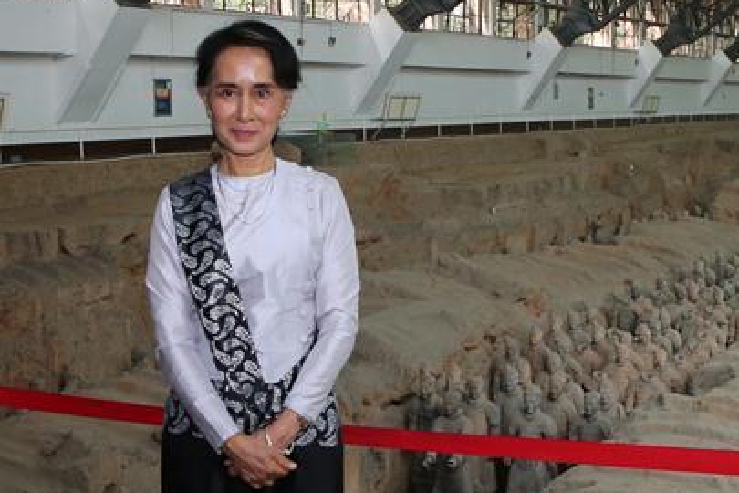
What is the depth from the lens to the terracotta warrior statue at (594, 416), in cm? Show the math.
Opposite edges: (591, 392), (591, 441)
Real size parallel to the image plane ≈ 35.6 cm
Apparent size = 441 - 392 = 49 px
Focal length ≈ 1390 px
Distance = focal length · real size / apparent size = 1390 · 35.6 / 49 = 1009.9 cm
